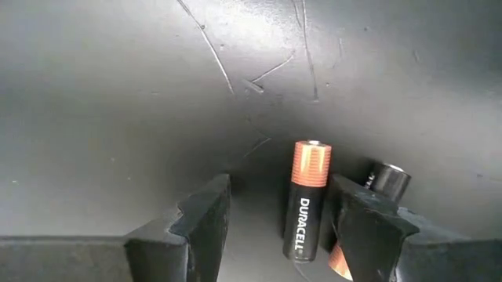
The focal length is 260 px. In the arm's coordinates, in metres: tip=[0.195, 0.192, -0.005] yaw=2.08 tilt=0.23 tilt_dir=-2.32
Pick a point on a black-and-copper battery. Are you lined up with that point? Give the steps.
Black-and-copper battery: at (307, 168)
Where the gripper would land: (277, 179)
Offset right in the picture: about 0.012 m
Offset up in the picture: about 0.009 m
Picture right, in the arm's axes = (cos(yaw), sin(yaw)) = (cos(2.08), sin(2.08)) = (-0.487, 0.873)
Picture up, in the arm's axes = (-sin(yaw), cos(yaw)) = (-0.873, -0.487)
Move = offset right * picture right + offset up * picture up = 0.012 * (-0.487, 0.873) + 0.009 * (-0.873, -0.487) = (-0.014, 0.006) m
Goal = tip + move = (0.195, 0.192) + (-0.014, 0.006) = (0.181, 0.198) m
Length of the move = sqrt((-0.014)^2 + 0.006^2) = 0.015 m
Lined up (within 0.02 m)? 0.015 < 0.02, so yes
